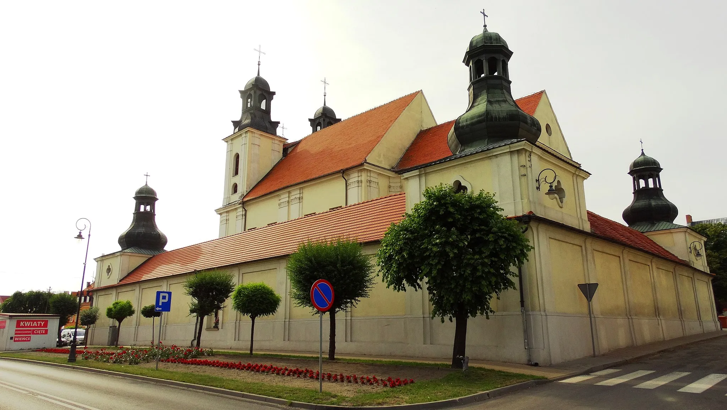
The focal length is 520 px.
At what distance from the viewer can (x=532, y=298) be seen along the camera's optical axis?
16.5 metres

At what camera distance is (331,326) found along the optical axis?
17.9 m

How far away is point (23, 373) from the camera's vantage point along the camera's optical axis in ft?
56.9

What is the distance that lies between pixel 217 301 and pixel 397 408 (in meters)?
16.6

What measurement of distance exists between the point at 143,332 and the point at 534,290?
95.2 feet

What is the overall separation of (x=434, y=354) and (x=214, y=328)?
1525 centimetres

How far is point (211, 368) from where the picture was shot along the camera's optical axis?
16.7m

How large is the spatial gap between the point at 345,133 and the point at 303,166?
3.87 metres

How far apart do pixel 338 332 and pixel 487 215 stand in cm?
977

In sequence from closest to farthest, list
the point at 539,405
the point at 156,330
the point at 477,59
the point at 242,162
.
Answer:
the point at 539,405, the point at 477,59, the point at 156,330, the point at 242,162

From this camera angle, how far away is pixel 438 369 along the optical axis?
14.0m

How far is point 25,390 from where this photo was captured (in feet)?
41.5

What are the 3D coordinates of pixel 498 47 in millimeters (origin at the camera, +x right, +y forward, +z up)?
(5551, 21219, 6456)

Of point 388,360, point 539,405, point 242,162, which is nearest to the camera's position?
point 539,405

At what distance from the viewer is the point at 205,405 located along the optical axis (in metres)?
10.3

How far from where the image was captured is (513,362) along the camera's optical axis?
16.2m

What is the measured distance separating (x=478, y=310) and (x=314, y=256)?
5870mm

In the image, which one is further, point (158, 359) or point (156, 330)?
point (156, 330)

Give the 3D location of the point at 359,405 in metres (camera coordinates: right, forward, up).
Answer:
(-0.09, 9.92, -3.84)

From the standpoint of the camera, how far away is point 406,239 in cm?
1546

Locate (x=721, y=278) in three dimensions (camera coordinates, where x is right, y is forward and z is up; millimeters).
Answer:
(33296, 47969, -6811)

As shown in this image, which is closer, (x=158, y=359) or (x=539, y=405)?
(x=539, y=405)

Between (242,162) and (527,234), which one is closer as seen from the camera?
(527,234)
